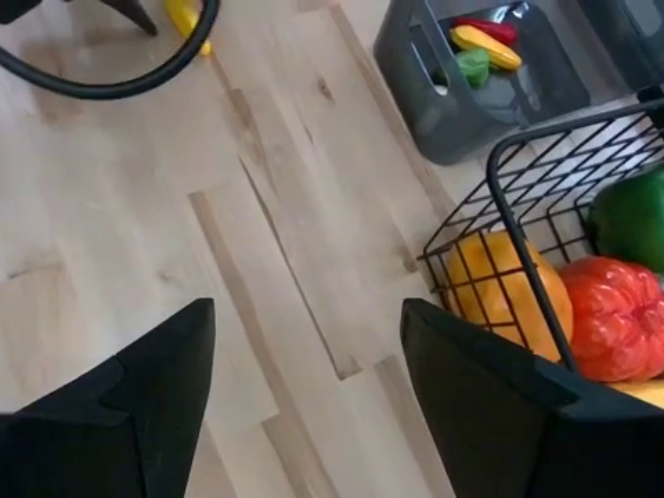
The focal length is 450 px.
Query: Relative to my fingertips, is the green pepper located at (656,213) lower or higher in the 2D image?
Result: higher
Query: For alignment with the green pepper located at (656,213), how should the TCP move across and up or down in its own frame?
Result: right: 23.5 centimeters and down: 2.6 centimeters
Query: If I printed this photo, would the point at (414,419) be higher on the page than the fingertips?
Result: no
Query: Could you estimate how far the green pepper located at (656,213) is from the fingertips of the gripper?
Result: 29.8 centimeters
